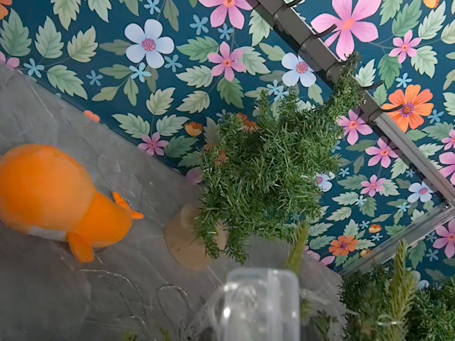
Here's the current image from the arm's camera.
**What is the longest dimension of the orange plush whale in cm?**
17

